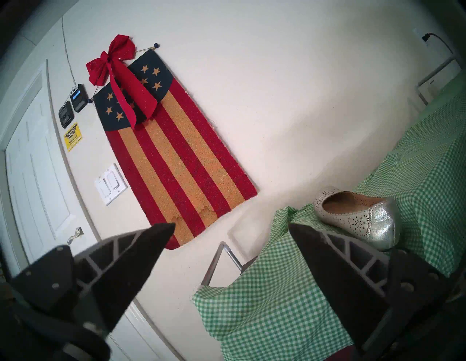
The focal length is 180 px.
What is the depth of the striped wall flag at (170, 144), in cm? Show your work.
Real size ≈ 33.3 cm
Edge pixels: (125, 176), (206, 119)
Apparent size = √((206 - 125)² + (176 - 119)²) = 99 px
Depth = focal length · real size / apparent size = 180 · 33.3 / 99 = 60.5 cm
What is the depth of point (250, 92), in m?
0.56
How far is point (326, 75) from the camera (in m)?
0.54
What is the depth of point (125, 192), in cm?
58.6
